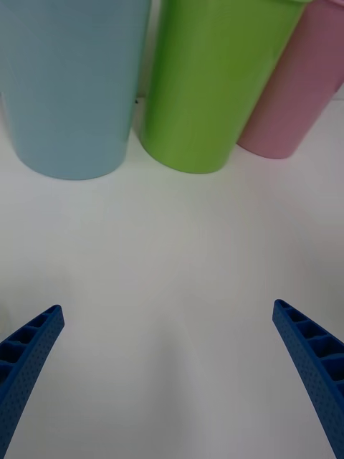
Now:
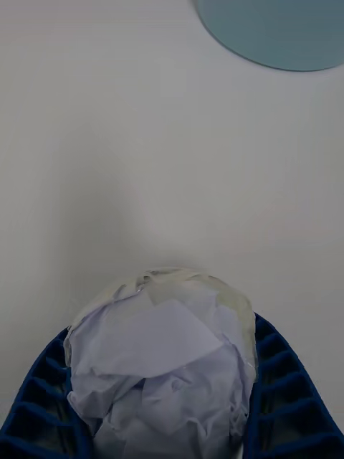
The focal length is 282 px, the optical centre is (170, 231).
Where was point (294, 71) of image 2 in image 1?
[73, 179]
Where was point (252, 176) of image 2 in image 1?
[29, 243]
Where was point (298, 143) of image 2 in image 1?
[66, 221]
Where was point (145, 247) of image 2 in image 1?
out of view
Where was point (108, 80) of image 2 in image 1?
out of view
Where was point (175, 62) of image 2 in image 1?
out of view
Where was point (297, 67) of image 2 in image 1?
[72, 177]
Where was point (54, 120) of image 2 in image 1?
out of view
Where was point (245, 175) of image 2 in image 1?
[24, 243]
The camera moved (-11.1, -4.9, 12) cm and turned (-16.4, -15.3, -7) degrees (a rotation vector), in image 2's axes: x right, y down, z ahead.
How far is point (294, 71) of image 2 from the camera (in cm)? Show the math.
Match in image 1: (73, 179)
Lens distortion: small
Without the rotation = (73, 179) rotated by (16.4, 15.3, 7) degrees = (159, 86)
Parallax in x = 159 - 294 = -135 px
Pixels from centre = 159 - 170 = -11 px
Depth = (focal length · move right - pixels from centre · move ahead) / parallax = (282 · (-11.1) - (-11) · 12) / (-135) = (-3130.2 - (-132)) / (-135) = -2998.2 / (-135) = 22.2 cm
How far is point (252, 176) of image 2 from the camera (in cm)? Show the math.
Match in image 1: (29, 243)
Lens distortion: small
Without the rotation = (29, 243) rotated by (16.4, 15.3, 7) degrees = (115, 151)
Parallax in x = 115 - 252 = -137 px
Pixels from centre = 115 - 170 = -55 px
Depth = (focal length · move right - pixels from centre · move ahead) / parallax = (282 · (-11.1) - (-55) · 12) / (-137) = (-3130.2 - (-660)) / (-137) = -2470.2 / (-137) = 18.0 cm
